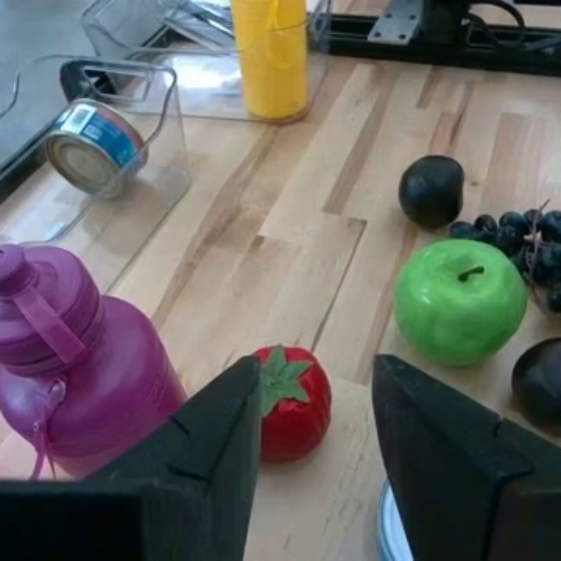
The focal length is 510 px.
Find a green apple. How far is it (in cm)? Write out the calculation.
Pixel: (462, 287)
Endpoints: (408, 261), (508, 338)
Size in the image = √((508 − 408)² + (338 − 261)²) = 126 px
Physical size ≈ 7.6 cm
Depth = focal length × physical size / size in the image = 510 × 7.6 / 126 = 30.8 cm
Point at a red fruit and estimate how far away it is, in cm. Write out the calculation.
Pixel: (295, 381)
Endpoints: (291, 348), (298, 459)
Size in the image = √((298 − 291)² + (459 − 348)²) = 111 px
Physical size ≈ 6.2 cm
Depth = focal length × physical size / size in the image = 510 × 6.2 / 111 = 28.5 cm
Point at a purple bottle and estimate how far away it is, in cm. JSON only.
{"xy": [88, 382], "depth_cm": 19.8}
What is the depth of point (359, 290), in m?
0.392
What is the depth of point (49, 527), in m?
0.036
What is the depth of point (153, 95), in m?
0.608
